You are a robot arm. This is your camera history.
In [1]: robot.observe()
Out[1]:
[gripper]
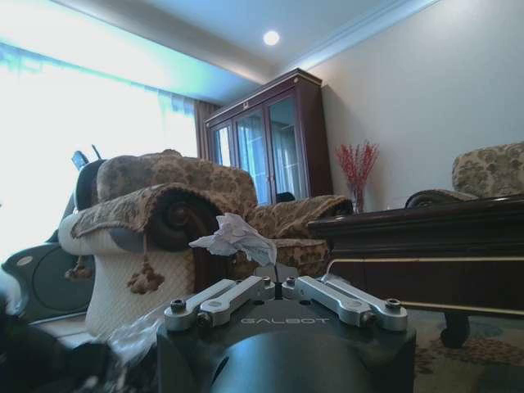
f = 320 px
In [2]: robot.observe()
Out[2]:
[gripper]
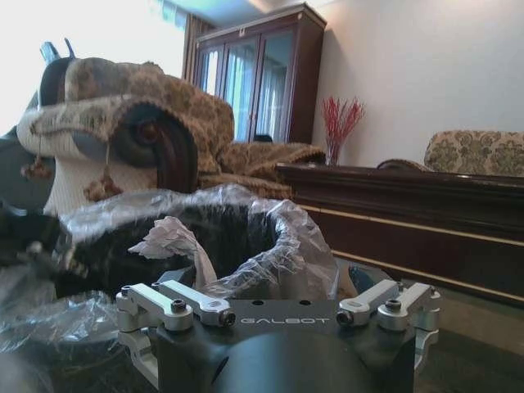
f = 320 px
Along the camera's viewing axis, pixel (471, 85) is 7.7 ft out.
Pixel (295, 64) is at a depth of 9.4 ft.
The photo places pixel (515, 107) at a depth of 7.1 ft.
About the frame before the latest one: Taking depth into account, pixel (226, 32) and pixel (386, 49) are 4.9 ft apart.
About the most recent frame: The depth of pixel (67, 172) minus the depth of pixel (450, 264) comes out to 2.6 ft.
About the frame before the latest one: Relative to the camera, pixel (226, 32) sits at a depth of 10.2 ft.
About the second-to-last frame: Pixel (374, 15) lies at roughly 9.7 ft from the camera.
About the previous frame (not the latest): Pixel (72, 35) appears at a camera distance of 8.7 ft.
